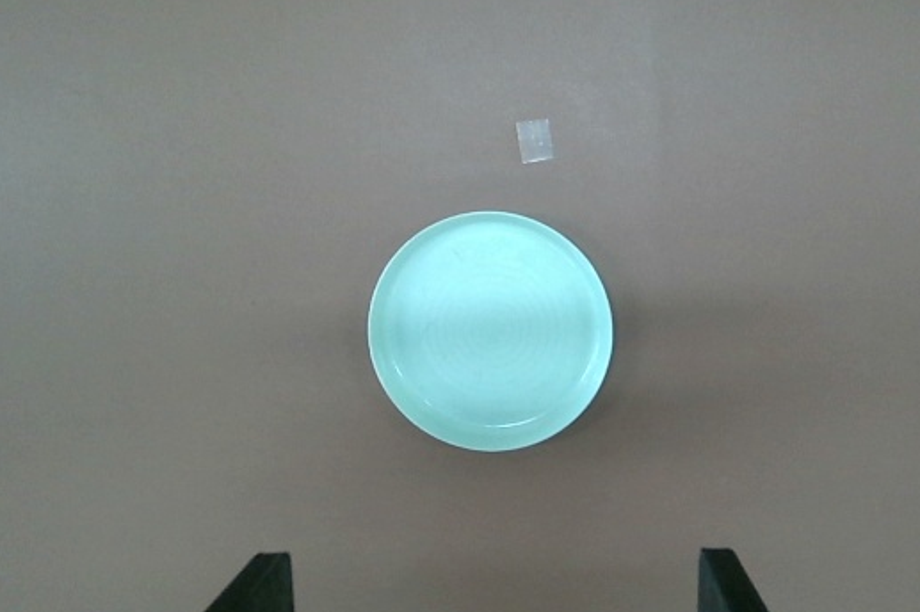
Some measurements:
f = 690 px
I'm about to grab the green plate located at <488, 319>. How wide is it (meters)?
Maybe 0.186 meters.
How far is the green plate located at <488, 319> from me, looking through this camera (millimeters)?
Roughly 533 millimeters from the viewpoint.
